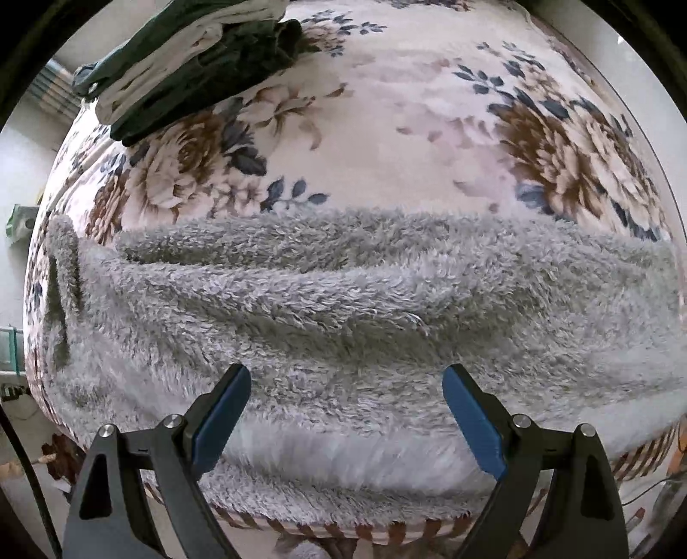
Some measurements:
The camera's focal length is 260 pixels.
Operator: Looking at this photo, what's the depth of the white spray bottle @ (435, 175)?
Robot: There isn't a white spray bottle in this view.
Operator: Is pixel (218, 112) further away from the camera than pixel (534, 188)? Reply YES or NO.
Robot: YES
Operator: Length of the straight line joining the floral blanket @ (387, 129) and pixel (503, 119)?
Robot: about 13.9 cm
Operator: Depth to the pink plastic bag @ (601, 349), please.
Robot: I can't spot any pink plastic bag.
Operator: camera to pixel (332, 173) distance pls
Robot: about 21.1 cm
